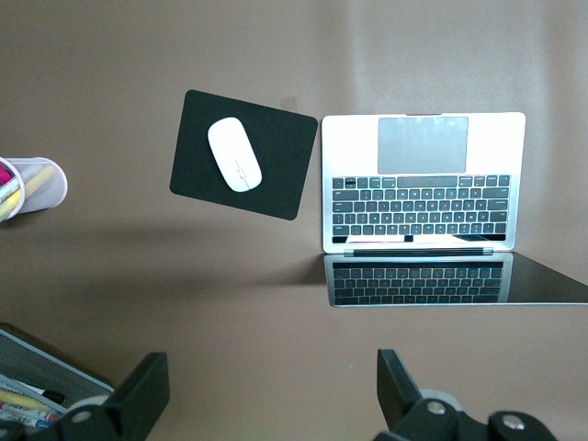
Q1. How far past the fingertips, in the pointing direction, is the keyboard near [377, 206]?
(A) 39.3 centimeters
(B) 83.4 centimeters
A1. (A)

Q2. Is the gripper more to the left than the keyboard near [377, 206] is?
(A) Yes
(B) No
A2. (A)

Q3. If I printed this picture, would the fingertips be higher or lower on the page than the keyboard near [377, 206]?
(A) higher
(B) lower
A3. (B)

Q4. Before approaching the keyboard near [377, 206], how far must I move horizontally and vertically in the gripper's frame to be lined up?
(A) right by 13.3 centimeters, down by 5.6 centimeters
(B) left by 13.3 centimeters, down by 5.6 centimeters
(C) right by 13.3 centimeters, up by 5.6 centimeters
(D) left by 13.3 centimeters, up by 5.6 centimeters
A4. (C)

